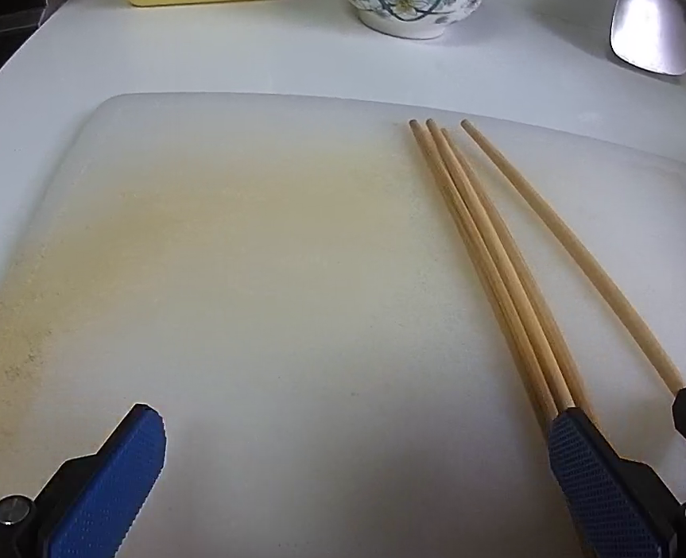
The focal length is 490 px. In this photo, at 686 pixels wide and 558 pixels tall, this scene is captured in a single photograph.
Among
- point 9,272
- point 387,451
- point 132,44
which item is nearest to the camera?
point 387,451

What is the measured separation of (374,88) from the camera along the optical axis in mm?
264

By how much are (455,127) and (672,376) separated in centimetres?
15.1

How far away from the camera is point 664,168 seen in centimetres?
24.1

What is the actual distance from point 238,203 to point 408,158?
0.077 metres

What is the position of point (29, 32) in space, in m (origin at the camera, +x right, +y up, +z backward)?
(-0.253, 0.195, -0.294)

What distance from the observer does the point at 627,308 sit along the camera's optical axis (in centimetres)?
17.1

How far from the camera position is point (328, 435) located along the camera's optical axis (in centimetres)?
13.3

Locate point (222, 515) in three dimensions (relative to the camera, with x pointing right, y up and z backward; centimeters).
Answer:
(-3.2, -6.3, -11.6)

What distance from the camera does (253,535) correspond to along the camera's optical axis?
0.114 meters

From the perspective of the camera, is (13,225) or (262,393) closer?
(262,393)

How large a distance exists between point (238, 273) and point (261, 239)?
17 millimetres

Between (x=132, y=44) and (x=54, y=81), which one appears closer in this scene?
(x=54, y=81)

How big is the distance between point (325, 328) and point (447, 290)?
0.046 metres

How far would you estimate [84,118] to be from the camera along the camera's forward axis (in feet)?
0.749

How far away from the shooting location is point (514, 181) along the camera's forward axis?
0.205 m

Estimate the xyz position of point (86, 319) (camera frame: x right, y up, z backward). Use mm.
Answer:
(-85, -14, -146)

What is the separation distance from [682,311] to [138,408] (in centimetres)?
20.9

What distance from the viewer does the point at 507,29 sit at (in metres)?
0.354

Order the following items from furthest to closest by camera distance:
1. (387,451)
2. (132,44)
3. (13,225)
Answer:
(132,44) → (13,225) → (387,451)

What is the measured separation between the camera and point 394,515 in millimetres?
121

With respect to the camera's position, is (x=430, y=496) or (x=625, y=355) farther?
(x=625, y=355)

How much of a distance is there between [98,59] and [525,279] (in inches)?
11.23
